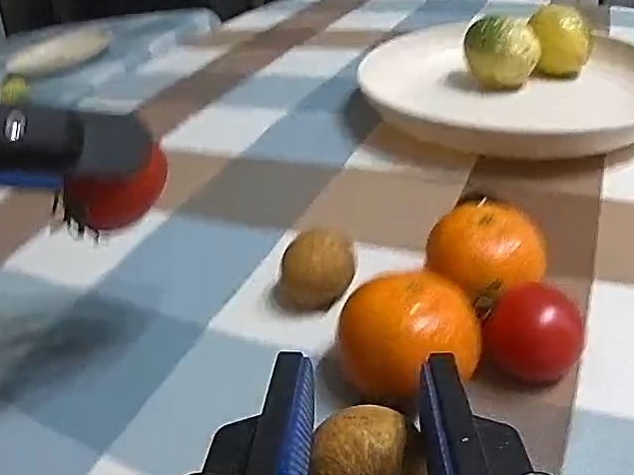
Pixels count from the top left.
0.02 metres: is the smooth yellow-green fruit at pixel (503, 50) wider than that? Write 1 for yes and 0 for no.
1
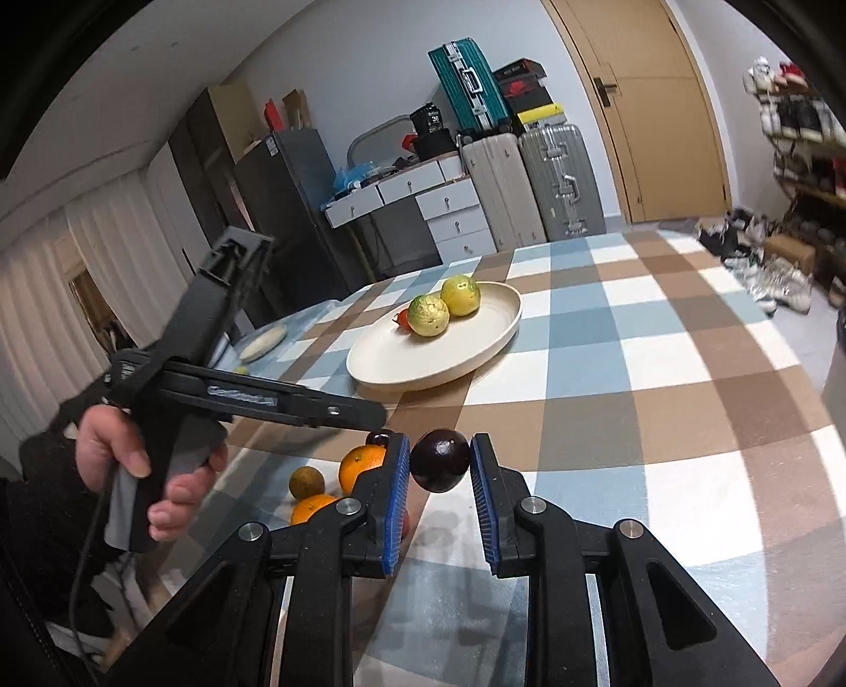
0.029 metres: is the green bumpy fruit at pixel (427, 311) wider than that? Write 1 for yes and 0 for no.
1
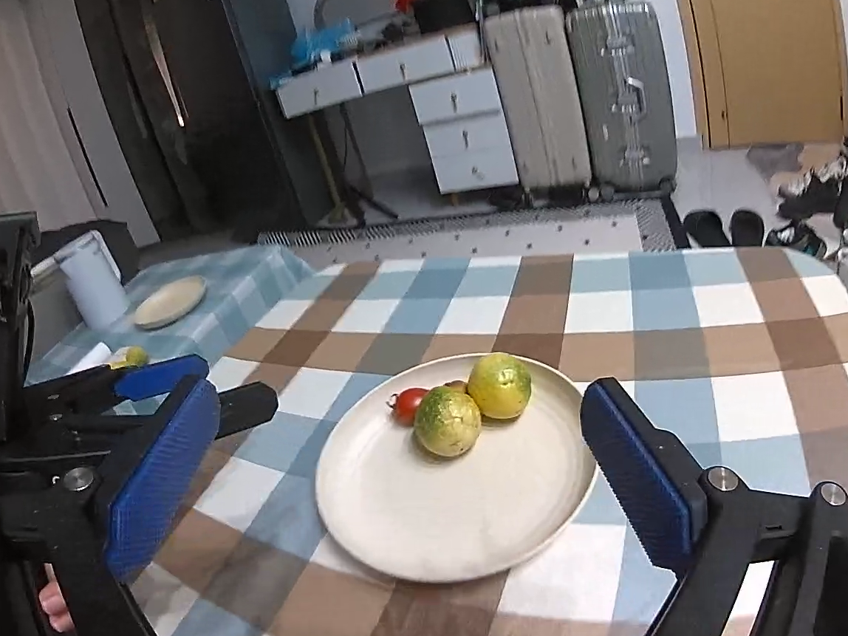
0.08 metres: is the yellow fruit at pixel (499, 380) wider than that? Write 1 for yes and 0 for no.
0
